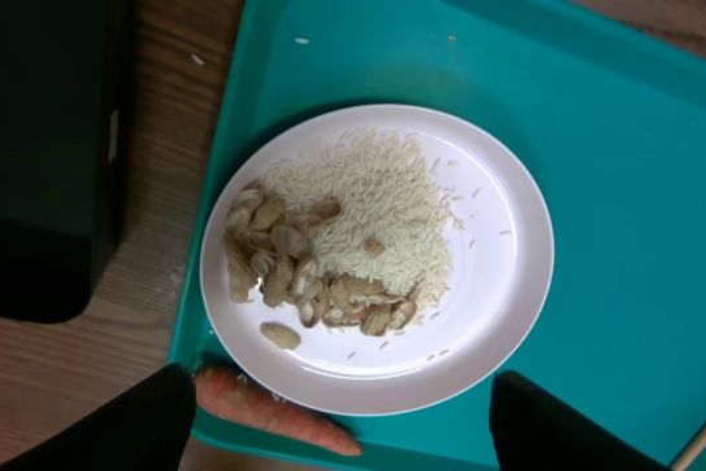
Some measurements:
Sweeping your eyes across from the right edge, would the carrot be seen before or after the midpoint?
After
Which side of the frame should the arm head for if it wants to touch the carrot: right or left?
Left
